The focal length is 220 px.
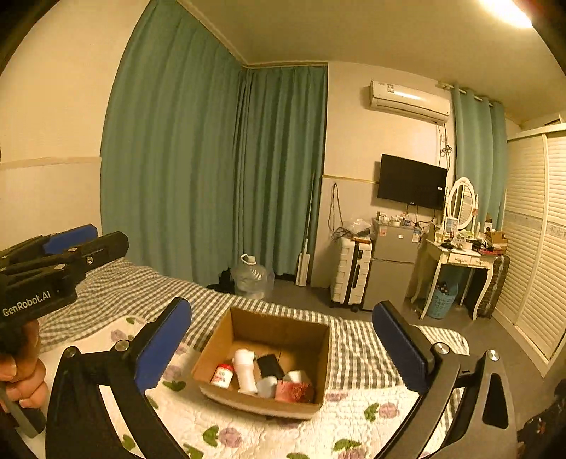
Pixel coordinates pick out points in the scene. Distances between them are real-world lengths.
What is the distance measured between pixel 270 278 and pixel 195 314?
1.382 meters

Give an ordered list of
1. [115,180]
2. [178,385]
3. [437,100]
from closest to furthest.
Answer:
[178,385] < [115,180] < [437,100]

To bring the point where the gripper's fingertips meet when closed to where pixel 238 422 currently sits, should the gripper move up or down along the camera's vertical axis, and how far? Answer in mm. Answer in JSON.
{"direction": "down", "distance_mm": 304}

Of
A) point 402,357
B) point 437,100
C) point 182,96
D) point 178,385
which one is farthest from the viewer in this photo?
point 437,100

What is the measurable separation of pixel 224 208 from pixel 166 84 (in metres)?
1.332

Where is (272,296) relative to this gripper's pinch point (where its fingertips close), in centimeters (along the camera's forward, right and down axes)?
(192.0, -9.3, 53.9)

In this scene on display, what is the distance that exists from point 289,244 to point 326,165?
905 millimetres

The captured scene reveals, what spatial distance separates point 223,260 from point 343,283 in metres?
1.234

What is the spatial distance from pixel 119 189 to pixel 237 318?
1.006m

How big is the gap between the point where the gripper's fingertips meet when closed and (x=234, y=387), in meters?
0.360

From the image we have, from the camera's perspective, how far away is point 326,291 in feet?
7.172

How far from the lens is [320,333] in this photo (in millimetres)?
424

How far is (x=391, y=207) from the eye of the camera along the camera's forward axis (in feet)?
6.319

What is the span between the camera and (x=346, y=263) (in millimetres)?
1734

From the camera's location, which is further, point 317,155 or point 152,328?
point 317,155

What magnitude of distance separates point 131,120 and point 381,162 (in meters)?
2.007

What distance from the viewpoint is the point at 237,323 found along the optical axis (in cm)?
45.5

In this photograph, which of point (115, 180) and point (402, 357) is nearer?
point (402, 357)

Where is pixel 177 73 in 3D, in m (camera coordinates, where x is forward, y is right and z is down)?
(1.070, -0.733, -1.142)

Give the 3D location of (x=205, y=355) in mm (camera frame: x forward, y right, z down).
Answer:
(327, -135, 210)

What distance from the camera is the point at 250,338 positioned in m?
0.469

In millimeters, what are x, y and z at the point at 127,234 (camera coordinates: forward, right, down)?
(1026, -889, -12)

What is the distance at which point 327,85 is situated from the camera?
1.851m

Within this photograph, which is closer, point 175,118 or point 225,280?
point 175,118

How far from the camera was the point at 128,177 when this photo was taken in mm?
965

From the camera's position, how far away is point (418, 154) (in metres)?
1.752

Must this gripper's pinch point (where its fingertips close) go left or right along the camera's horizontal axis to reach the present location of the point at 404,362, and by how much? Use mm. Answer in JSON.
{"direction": "right", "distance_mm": 49}
